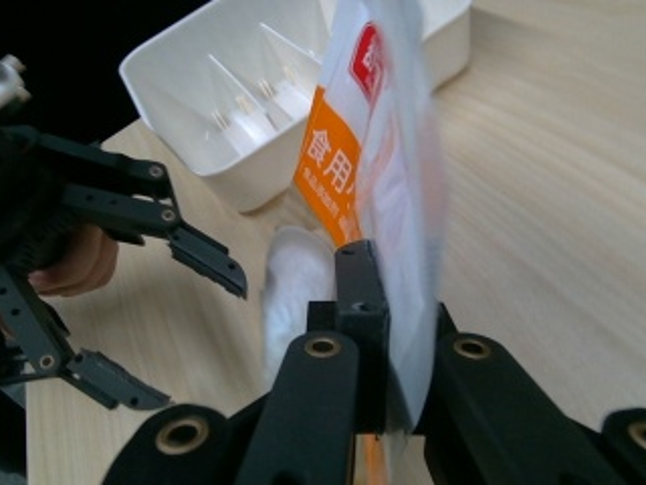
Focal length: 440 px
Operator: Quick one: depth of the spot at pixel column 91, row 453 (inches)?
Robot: around 9.7 inches
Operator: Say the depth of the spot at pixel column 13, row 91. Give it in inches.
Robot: around 6.0 inches
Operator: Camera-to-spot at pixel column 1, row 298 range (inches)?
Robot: around 6.9 inches
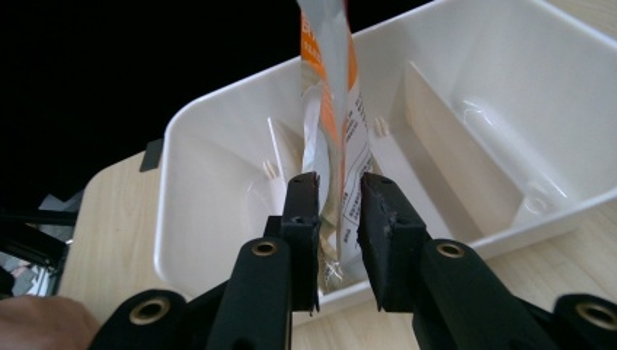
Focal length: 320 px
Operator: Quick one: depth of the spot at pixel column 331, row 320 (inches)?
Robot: around 7.7 inches
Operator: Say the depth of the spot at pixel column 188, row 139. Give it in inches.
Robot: around 8.6 inches
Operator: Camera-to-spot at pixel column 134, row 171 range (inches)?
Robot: around 13.9 inches
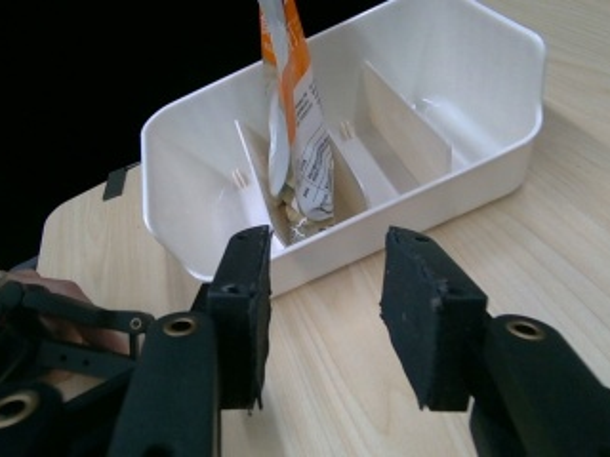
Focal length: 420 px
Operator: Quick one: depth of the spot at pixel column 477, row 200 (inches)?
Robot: around 10.3 inches
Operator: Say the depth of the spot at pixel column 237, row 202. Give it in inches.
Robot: around 13.8 inches
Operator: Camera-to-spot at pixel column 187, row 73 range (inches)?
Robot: around 39.5 inches
